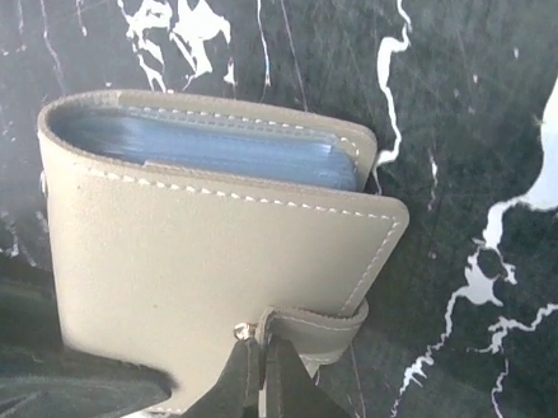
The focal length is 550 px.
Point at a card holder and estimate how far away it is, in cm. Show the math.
Location: (221, 235)
Endpoints: (52, 260), (407, 223)
Size in pixels = √((407 − 52)² + (260 − 223)²) = 357 px
True size ≈ 8.5 cm
Depth = focal length × true size ÷ size in pixels = 550 × 8.5 ÷ 357 = 13.1 cm
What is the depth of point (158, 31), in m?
0.157
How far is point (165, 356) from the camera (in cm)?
16.1
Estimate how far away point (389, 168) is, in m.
0.126
